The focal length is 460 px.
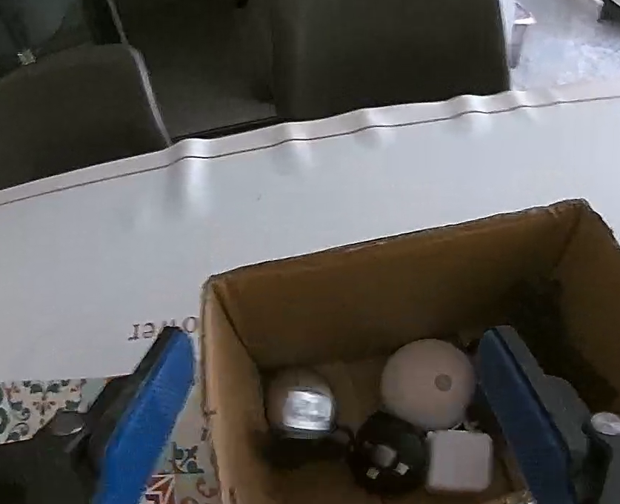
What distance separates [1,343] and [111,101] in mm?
342

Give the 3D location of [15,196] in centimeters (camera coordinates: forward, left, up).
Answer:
(54.7, 42.1, 7.0)

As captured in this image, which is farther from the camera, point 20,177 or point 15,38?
point 15,38

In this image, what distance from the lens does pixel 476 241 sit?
251 millimetres

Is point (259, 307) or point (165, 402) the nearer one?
point (165, 402)

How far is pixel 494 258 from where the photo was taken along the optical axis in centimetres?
26.8

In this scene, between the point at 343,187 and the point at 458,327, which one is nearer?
the point at 458,327

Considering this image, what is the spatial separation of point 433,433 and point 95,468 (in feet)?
0.898

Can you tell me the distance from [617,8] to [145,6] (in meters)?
2.986

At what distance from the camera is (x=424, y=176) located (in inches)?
18.71

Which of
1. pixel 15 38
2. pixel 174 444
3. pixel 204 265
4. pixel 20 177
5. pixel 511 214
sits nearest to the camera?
pixel 511 214

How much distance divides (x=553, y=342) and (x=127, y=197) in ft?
1.554

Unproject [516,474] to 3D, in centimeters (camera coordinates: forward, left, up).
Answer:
(28.2, -14.8, -16.8)

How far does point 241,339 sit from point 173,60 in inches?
84.67

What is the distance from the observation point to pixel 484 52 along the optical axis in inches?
25.46

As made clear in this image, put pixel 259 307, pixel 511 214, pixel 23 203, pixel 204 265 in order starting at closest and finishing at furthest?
1. pixel 511 214
2. pixel 259 307
3. pixel 204 265
4. pixel 23 203

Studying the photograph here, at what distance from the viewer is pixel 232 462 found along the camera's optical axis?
0.198 metres

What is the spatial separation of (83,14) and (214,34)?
1066mm

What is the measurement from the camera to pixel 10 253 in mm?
484

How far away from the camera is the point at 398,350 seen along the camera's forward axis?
33.5 centimetres

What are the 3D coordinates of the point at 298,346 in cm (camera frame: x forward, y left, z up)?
(31.9, 0.8, -6.7)

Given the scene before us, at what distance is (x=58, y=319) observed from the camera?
423 mm

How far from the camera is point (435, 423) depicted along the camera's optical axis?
11.59 inches
